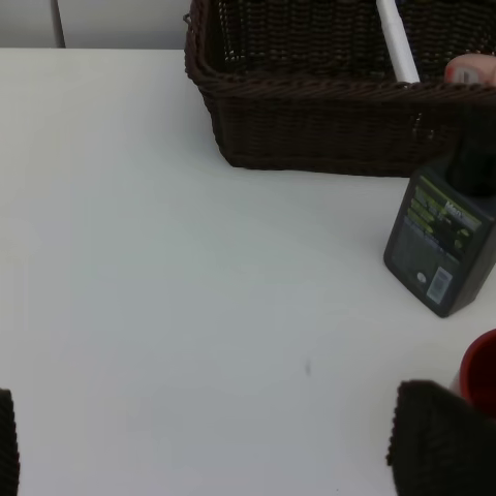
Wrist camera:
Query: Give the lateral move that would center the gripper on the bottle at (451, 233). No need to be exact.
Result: Right: 16 cm.
